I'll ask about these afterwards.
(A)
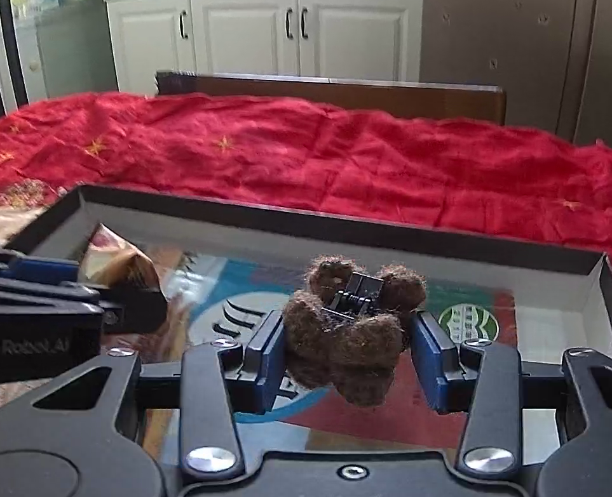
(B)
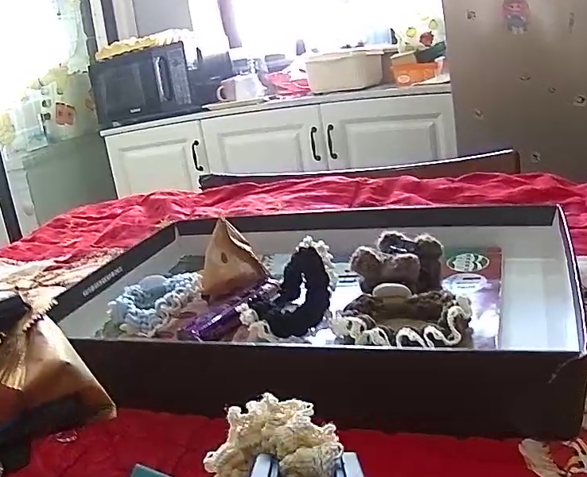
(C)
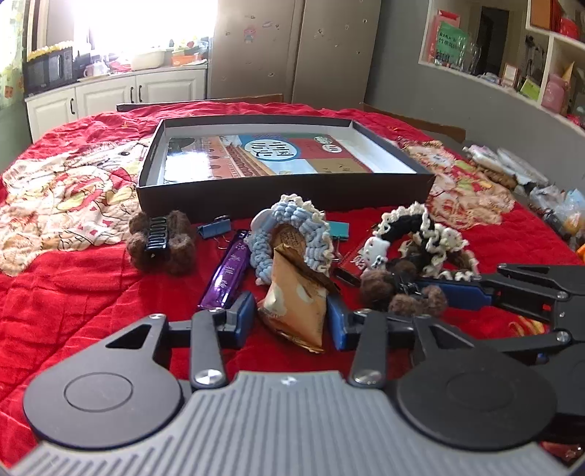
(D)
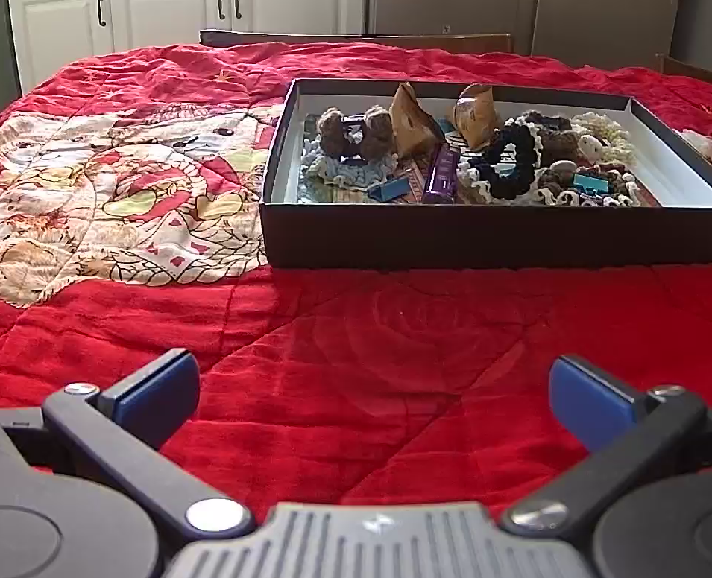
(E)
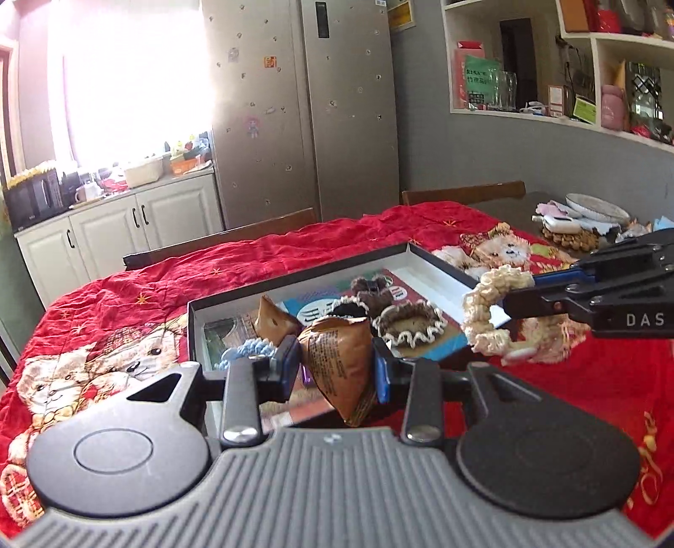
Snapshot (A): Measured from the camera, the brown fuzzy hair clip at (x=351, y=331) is 12.9 cm away.
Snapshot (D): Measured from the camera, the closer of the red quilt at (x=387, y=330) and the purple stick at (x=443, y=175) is the red quilt.
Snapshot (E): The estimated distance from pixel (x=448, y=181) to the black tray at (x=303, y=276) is 121.4 cm.
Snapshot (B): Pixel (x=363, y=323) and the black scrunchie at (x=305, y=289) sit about 6.5 cm from each other.
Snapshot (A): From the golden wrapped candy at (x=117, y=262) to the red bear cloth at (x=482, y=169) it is 27.6 cm.
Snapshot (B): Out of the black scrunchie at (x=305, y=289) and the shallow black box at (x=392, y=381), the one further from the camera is the black scrunchie.
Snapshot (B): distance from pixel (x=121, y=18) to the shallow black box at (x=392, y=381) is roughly 254.7 cm
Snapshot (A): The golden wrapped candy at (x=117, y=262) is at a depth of 18.2 cm.
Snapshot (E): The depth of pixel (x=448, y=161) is 133.7 cm.
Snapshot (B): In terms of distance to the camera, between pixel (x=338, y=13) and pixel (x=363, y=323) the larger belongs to pixel (x=338, y=13).
